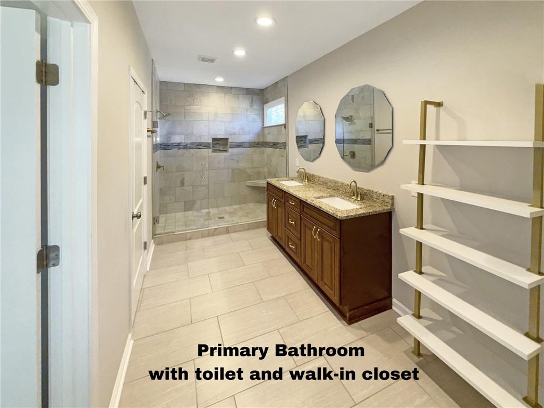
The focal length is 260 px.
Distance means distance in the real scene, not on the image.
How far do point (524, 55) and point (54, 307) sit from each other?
2.55 meters

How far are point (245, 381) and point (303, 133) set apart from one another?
3001 millimetres

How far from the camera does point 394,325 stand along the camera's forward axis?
209 centimetres

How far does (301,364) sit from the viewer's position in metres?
1.73

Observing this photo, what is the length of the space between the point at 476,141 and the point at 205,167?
4.35 meters

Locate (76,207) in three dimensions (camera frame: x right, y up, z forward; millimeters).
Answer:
(-793, -16, 1051)

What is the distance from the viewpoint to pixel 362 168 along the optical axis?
2566 millimetres

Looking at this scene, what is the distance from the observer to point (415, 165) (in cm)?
201

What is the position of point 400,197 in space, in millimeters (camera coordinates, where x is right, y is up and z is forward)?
(1070, 51, 2164)

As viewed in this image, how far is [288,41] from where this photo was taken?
262 cm

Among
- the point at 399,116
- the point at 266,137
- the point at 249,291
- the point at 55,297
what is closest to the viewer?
the point at 55,297

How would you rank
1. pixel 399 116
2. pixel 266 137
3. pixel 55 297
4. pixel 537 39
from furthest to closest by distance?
pixel 266 137 > pixel 399 116 > pixel 537 39 > pixel 55 297

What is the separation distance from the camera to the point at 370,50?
7.72 ft

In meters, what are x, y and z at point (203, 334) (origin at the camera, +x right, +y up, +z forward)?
(-0.52, -1.00, 1.98)

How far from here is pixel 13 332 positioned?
937 mm

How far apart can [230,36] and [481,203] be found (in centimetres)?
247

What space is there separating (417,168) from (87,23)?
7.00ft

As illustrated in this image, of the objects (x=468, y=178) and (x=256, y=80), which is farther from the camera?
(x=256, y=80)

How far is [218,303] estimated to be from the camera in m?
2.38

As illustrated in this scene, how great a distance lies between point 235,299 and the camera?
242cm

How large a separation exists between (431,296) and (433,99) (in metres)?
1.35

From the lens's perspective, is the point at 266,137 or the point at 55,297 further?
the point at 266,137

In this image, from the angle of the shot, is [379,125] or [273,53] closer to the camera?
[379,125]
